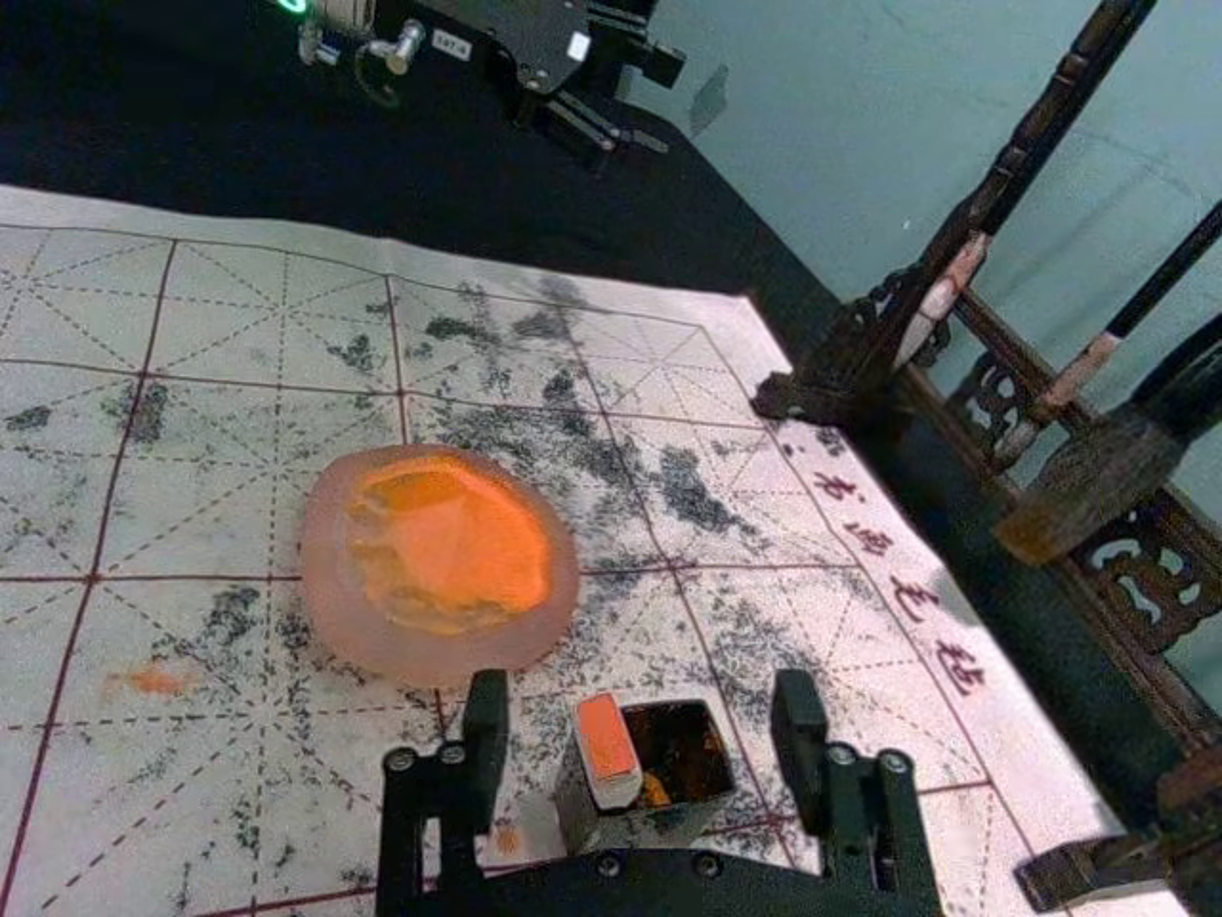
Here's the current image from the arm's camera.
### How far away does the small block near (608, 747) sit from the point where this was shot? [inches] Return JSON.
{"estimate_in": 6.8}

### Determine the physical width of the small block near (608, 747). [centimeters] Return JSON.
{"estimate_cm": 1.2}

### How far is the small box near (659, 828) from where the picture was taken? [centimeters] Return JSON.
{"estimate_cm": 19.1}

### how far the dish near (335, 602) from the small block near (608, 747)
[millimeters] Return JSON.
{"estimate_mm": 104}

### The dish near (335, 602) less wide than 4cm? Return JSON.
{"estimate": false}

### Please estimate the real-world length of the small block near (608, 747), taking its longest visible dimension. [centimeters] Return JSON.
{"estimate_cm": 2.6}

